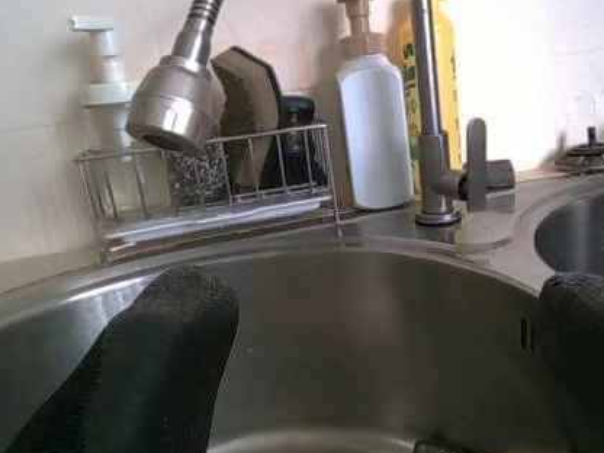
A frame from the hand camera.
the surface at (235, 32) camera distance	512 millimeters
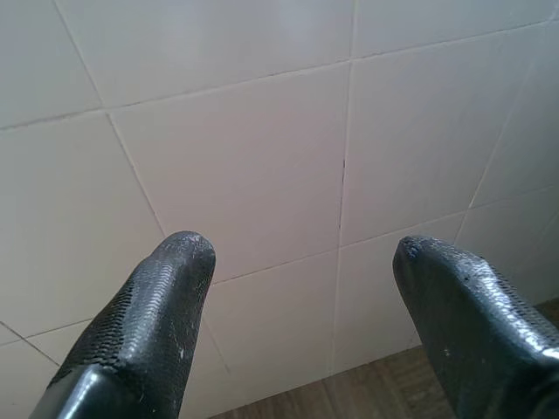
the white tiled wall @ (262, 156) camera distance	321 millimeters
